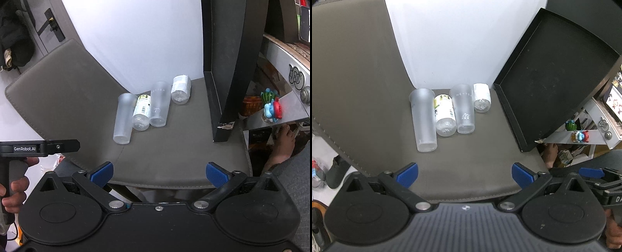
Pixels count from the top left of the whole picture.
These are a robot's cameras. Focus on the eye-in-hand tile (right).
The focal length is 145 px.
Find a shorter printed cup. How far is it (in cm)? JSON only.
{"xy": [463, 108], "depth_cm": 40.9}
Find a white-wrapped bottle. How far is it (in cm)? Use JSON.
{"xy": [481, 97], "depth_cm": 44.3}
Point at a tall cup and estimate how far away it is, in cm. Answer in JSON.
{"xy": [424, 119], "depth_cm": 36.5}
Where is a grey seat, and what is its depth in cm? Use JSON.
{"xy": [467, 166], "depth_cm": 36.9}
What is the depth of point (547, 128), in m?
0.330
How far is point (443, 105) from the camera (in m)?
0.406
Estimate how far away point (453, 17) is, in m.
0.355
